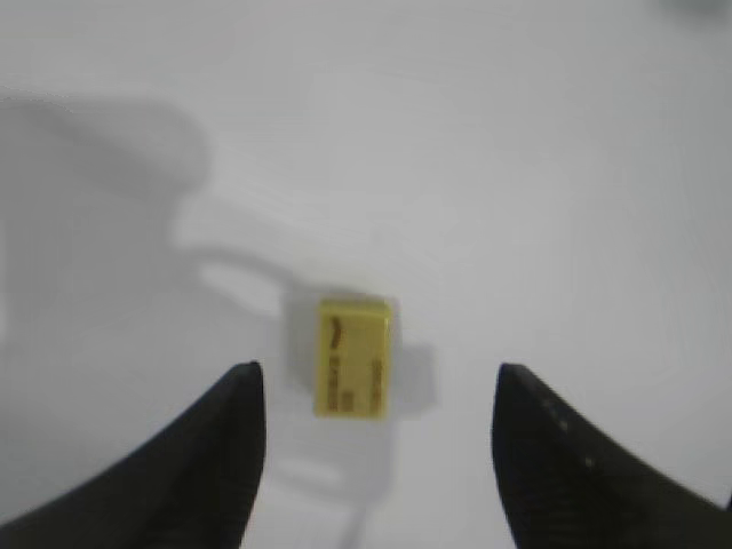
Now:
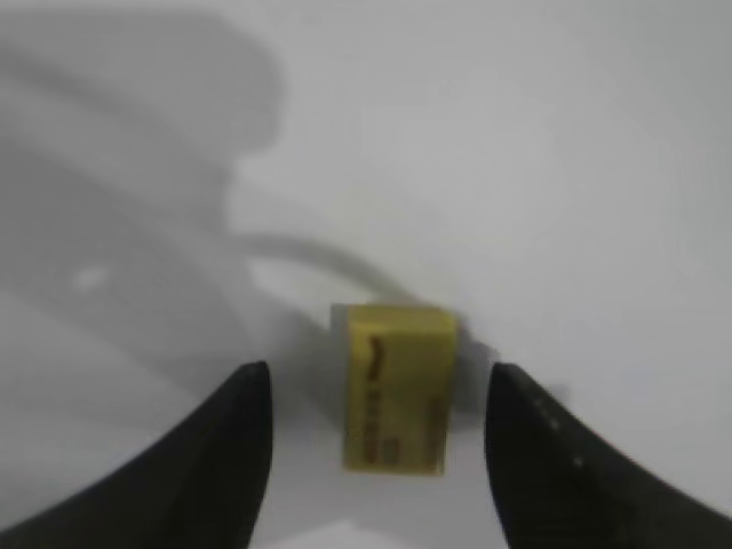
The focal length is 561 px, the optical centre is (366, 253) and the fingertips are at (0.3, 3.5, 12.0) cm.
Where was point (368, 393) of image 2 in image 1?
[330, 358]
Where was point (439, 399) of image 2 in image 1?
[381, 362]
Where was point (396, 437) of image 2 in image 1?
[350, 390]
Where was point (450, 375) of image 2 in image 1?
[389, 346]
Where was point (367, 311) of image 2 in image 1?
[330, 299]
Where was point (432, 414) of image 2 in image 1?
[376, 373]
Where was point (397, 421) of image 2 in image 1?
[351, 378]
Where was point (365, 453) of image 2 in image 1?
[329, 402]
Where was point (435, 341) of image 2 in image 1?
[376, 320]
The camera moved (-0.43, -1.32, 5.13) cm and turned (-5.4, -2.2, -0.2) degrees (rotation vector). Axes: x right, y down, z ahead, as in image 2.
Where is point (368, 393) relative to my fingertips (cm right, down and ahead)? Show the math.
Match in image 1: (330, 358)
Lens distortion: small
With the camera's turn undone = (330, 358) rotated by (5.4, 2.2, 0.2) degrees = (352, 304)
Shift in y = 304 - 393 = -89 px
Pixels from centre = 304 - 253 = 51 px
Depth = (focal length * move down - pixels from centre * move ahead) / shift = (561 * (-1.32) - 51 * 5.13) / (-89) = (-740.52 - 261.63) / (-89) = -1002.15 / (-89) = 11.3 cm
Right of the camera = (x - centre x) * depth / focal length = (368 - 366) * 11.3 / 561 = 0.0 cm
Down from the camera = (y - centre y) * depth / focal length = (393 - 253) * 11.3 / 561 = 2.8 cm
Offset = (right, down, depth) - fingertips = (0.0, 2.8, 11.3) - (0.3, 3.5, 12.0) = (-0.3, -0.7, -0.7) cm
If I closed now, would that point be between the fingertips? yes
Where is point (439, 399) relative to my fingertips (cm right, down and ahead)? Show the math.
Match in image 1: (381, 362)
Lens distortion: small
With the camera's turn undone = (381, 362) rotated by (5.4, 2.2, 0.2) degrees = (402, 308)
Shift in y = 308 - 399 = -91 px
Pixels from centre = 308 - 253 = 55 px
Depth = (focal length * move down - pixels from centre * move ahead) / shift = (561 * (-1.32) - 55 * 5.13) / (-91) = (-740.52 - 282.15) / (-91) = -1022.67 / (-91) = 11.2 cm
Right of the camera = (x - centre x) * depth / focal length = (439 - 366) * 11.2 / 561 = 1.5 cm
Down from the camera = (y - centre y) * depth / focal length = (399 - 253) * 11.2 / 561 = 2.9 cm
Offset = (right, down, depth) - fingertips = (1.5, 2.9, 11.2) - (0.3, 3.5, 12.0) = (1.2, -0.6, -0.8) cm
If I closed now, would that point be between the fingertips? yes
